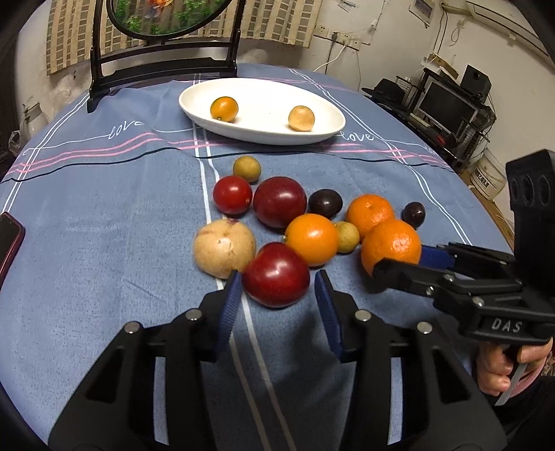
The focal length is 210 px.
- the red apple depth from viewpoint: 112 mm
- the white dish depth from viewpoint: 214 mm
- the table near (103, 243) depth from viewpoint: 126 mm
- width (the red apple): 36 mm
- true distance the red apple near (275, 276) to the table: 137 mm
